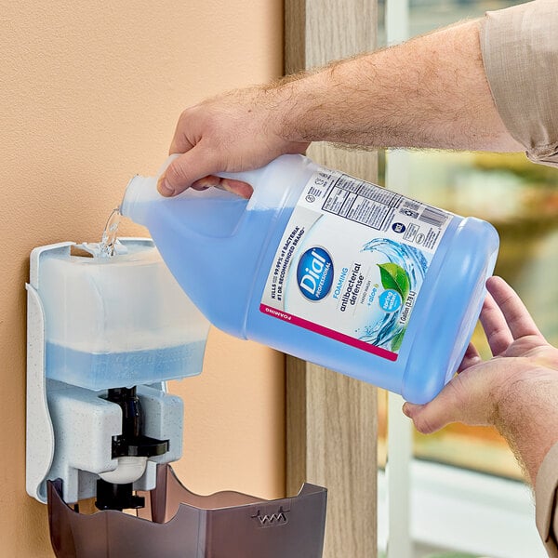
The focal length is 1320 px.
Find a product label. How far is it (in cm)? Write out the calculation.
Pixel: (352, 261)
Opposite edges: (312, 330), (395, 194)
Apparent size = √((395 - 312)² + (330 - 194)²) = 159 px
Actual size ≈ 12.4 cm
Distance from the camera = focal length · actual size / apparent size = 1320 · 12.4 / 159 = 102.9 cm
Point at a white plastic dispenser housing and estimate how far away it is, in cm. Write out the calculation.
Pixel: (105, 370)
Opposite edges: (98, 506), (120, 240)
Apparent size = √((120 - 98)² + (506 - 240)²) = 267 px
Actual size ≈ 22.2 cm
Distance from the camera = focal length · actual size / apparent size = 1320 · 22.2 / 267 = 109.8 cm
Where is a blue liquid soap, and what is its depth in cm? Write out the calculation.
Pixel: (327, 270)
Opposite edges: (121, 205), (478, 314)
Apparent size = √((478 - 121)² + (314 - 205)²) = 373 px
Actual size ≈ 29.2 cm
Distance from the camera = focal length · actual size / apparent size = 1320 · 29.2 / 373 = 103.3 cm
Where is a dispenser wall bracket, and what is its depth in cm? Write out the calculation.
Pixel: (82, 411)
Opposite edges: (37, 247), (93, 495)
Apparent size = √((93 - 37)² + (495 - 247)²) = 254 px
Actual size ≈ 21.2 cm
Distance from the camera = focal length · actual size / apparent size = 1320 · 21.2 / 254 = 110.2 cm
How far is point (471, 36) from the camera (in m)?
1.055
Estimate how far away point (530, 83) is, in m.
1.031
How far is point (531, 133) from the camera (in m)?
1.056
